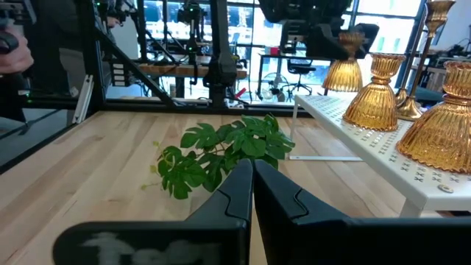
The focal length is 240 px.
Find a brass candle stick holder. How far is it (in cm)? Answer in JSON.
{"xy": [370, 113], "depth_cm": 30.1}
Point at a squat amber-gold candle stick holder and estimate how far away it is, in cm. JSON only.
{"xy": [436, 142], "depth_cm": 21.4}
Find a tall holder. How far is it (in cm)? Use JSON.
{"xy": [409, 113], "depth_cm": 34.8}
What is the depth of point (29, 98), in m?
0.711
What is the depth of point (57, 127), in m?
0.586
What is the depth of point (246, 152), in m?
0.275
